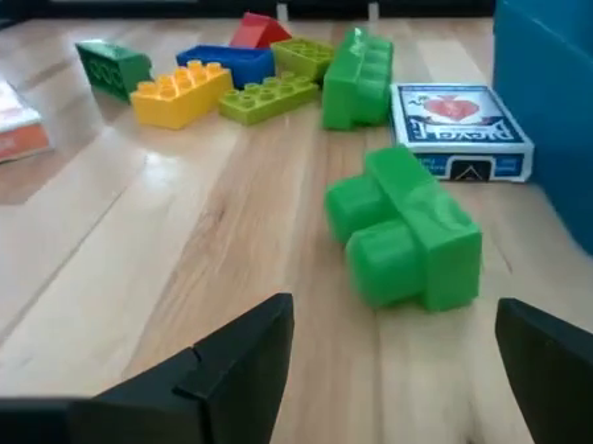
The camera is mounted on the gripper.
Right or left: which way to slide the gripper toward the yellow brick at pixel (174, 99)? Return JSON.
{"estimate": "left"}
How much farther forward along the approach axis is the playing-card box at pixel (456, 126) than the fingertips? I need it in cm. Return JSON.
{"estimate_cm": 13.1}
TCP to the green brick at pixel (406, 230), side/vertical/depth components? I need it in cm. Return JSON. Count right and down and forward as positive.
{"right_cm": 0.5, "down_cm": -1.0, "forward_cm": 3.4}
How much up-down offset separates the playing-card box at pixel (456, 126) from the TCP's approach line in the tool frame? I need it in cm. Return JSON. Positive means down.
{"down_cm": -3.2}
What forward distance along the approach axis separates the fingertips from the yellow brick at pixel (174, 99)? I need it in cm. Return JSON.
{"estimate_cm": 17.3}
